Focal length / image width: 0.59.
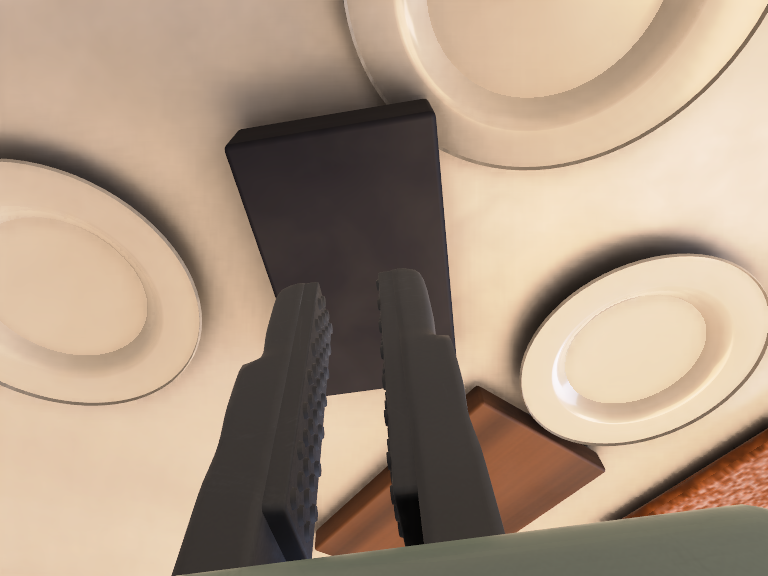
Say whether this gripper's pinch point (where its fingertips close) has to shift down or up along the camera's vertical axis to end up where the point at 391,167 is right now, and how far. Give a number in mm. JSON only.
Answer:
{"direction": "up", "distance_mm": 33}

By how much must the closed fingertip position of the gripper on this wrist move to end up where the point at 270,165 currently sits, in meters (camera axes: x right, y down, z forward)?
(-0.029, -0.033, 0.018)

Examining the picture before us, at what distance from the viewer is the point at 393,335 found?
0.295 ft

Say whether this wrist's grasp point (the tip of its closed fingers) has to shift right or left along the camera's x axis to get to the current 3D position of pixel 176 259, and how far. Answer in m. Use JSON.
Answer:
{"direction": "left", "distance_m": 0.075}

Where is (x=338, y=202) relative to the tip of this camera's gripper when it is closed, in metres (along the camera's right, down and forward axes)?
(-0.007, -0.023, 0.027)

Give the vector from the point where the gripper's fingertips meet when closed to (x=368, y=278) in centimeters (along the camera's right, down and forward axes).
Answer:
(0.3, 0.4, 4.5)

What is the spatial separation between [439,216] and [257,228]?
0.066 m

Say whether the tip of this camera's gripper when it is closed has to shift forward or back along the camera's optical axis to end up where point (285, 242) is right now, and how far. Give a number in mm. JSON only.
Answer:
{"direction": "forward", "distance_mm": 35}

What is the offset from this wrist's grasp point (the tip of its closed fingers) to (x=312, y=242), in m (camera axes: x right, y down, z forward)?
(-0.018, -0.010, 0.035)

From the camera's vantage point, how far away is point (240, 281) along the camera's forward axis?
0.205 metres

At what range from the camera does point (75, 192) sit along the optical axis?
16.9 centimetres

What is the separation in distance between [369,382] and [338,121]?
0.114 meters

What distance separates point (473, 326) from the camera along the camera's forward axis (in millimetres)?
225

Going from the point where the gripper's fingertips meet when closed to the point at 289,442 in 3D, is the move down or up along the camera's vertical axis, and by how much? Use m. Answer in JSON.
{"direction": "down", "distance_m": 0.031}

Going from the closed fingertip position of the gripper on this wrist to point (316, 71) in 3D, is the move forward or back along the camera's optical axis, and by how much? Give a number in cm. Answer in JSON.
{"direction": "forward", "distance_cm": 2.8}

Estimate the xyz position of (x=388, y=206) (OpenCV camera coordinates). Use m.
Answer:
(0.002, -0.029, 0.162)

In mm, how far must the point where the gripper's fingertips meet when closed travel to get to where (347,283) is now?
46

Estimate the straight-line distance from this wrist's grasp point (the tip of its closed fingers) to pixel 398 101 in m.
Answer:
0.070

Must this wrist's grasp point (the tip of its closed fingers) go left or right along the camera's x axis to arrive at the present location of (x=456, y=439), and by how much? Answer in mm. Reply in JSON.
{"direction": "right", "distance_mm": 19}

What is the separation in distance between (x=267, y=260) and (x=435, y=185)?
68 mm
